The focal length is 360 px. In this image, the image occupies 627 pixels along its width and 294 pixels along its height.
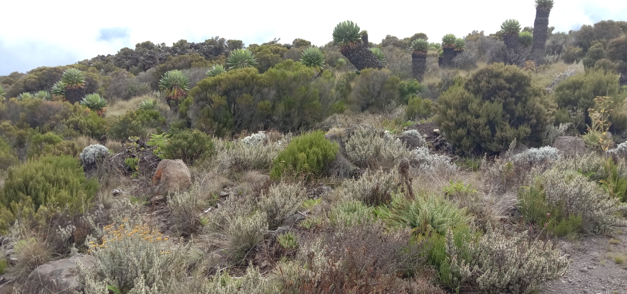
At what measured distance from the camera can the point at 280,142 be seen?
7188 mm

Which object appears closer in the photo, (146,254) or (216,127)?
(146,254)

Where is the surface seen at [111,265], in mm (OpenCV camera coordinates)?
(-1527, 902, 2703)

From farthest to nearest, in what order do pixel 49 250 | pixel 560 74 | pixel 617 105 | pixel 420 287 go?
pixel 560 74, pixel 617 105, pixel 49 250, pixel 420 287

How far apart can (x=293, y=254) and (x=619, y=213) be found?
3.90 meters

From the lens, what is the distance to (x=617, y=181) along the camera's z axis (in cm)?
490

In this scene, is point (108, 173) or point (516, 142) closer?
point (108, 173)

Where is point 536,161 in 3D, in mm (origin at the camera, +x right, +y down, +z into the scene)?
(3745, 238, 5984)

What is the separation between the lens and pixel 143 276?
248 cm

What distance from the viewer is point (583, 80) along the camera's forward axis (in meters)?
10.2

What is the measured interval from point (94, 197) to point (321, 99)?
6.79 m

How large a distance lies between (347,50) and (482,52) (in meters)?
12.8

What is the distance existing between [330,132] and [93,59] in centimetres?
3329

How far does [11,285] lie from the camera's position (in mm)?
3033

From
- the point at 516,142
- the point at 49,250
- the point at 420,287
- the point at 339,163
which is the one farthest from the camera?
the point at 516,142

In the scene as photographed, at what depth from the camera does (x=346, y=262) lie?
101 inches

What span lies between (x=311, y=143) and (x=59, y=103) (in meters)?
11.4

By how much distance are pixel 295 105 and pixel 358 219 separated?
638 centimetres

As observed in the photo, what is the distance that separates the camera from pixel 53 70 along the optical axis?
76.3 feet

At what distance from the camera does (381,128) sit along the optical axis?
845 centimetres

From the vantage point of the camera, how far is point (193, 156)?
6.38 metres

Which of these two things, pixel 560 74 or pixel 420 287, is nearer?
pixel 420 287

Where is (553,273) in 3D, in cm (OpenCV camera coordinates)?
(178, 94, 266)
